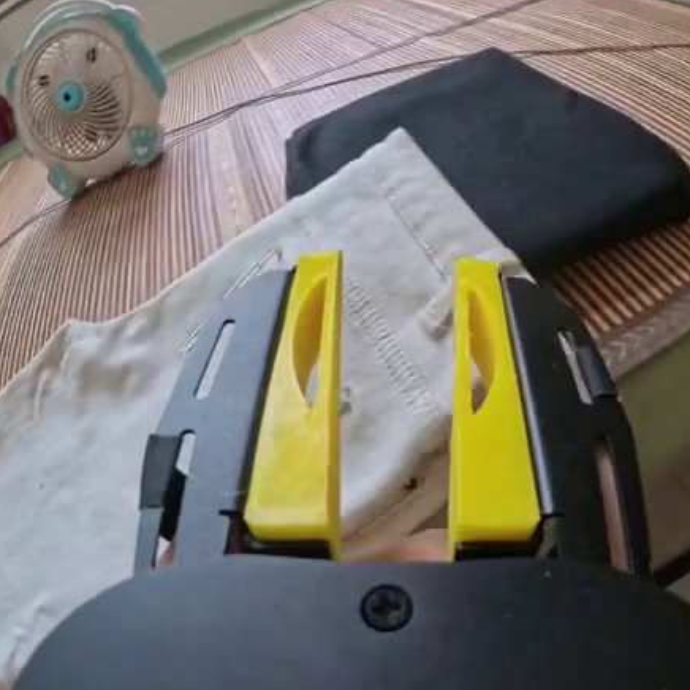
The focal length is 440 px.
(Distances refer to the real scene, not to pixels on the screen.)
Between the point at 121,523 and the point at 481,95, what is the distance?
0.598 meters

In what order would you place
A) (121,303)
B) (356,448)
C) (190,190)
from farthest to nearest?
(190,190)
(121,303)
(356,448)

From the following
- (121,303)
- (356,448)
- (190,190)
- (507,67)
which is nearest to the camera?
(356,448)

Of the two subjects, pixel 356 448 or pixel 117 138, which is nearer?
pixel 356 448

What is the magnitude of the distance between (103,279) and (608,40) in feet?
2.987

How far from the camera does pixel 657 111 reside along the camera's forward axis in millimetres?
422

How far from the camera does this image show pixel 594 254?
1.156ft

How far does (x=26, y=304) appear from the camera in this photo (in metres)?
0.629

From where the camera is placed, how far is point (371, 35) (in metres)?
0.867

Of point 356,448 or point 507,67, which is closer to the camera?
point 356,448

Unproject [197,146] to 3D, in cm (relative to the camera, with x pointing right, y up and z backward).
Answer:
(-28.8, 36.0, -75.8)

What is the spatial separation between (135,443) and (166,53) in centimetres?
175.8

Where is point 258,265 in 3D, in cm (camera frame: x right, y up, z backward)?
(-7.7, 6.8, -38.3)

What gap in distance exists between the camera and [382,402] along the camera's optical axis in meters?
0.277

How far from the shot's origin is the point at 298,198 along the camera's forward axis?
395 mm

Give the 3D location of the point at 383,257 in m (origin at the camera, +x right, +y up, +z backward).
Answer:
(0.027, 0.063, -0.314)

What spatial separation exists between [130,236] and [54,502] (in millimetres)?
408

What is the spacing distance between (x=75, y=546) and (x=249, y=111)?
2.488 feet

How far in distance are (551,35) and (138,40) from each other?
0.770 metres

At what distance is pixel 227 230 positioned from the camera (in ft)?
1.830

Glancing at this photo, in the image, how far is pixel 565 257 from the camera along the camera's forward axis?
32.6 centimetres

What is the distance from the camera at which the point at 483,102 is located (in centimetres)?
46.0

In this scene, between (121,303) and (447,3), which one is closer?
(121,303)
